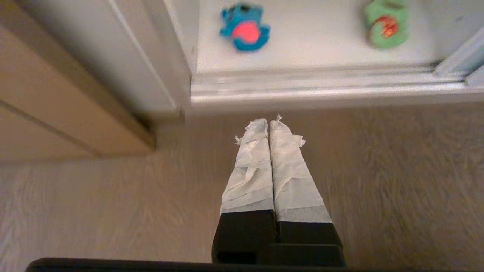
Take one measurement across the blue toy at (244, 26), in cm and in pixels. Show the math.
Physical size ≈ 13.6 cm
Edges: (225, 25), (270, 28)
Size in pixels = sqrt((270 - 225)^2 + (28 - 25)^2) = 45 px
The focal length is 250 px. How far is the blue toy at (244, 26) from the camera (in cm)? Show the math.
Distance = focal length * physical size / size in pixels = 250 * 13.6 / 45 = 75.6 cm
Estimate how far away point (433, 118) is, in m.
0.758
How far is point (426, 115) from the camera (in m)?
0.763
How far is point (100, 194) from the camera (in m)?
0.710
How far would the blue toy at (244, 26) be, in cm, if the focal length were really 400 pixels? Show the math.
Distance = focal length * physical size / size in pixels = 400 * 13.6 / 45 = 120.9 cm
